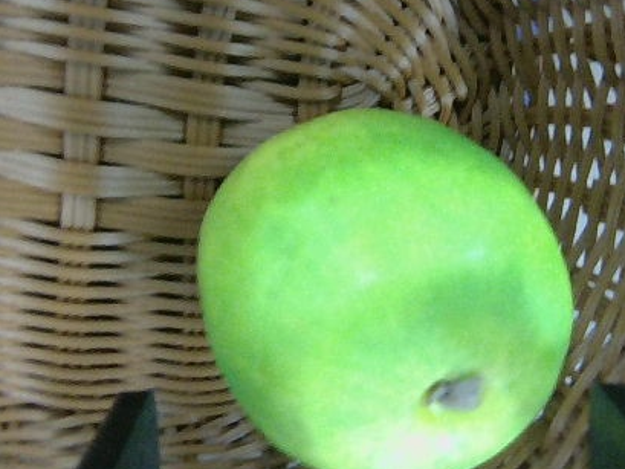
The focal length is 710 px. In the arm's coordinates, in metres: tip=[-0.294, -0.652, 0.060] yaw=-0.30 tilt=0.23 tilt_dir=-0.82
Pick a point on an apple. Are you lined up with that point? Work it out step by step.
Apple: at (385, 289)
Where the gripper would land: (369, 406)
Gap right in the image ≈ -0.002 m
Gap up in the image ≈ 0.036 m
Image right, in the arm's axes = (cos(yaw), sin(yaw)) = (cos(-0.30), sin(-0.30)) = (0.955, -0.296)
Image up, in the arm's axes = (-sin(yaw), cos(yaw)) = (0.296, 0.955)
Move = gap right · image right + gap up · image up = -0.002 · (0.955, -0.296) + 0.036 · (0.296, 0.955) = (0.009, 0.035) m
Target = tip + move = (-0.294, -0.652) + (0.009, 0.035) = (-0.285, -0.617) m
Distance to move = √(0.009² + 0.035²) = 0.036 m
Lined up (within 0.02 m)? 0.036 ≥ 0.02, so no
